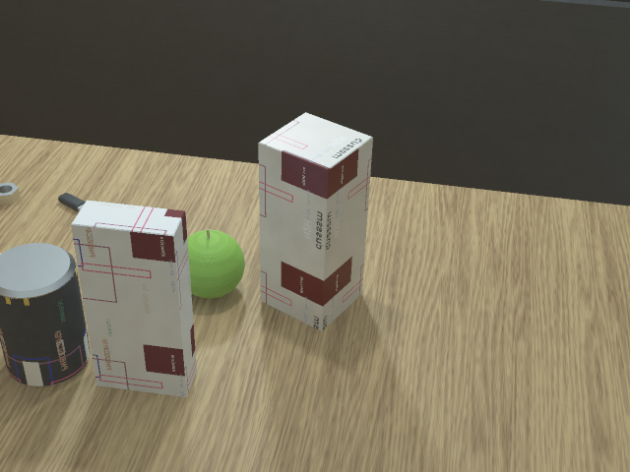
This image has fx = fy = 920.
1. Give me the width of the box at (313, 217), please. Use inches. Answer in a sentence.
The width of the box at (313, 217) is 4.0 inches.
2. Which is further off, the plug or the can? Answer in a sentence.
Of the plug and the can, the more remote from the camera is the plug.
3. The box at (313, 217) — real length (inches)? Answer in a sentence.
The longest measurement of the box at (313, 217) is around 7.7 inches.
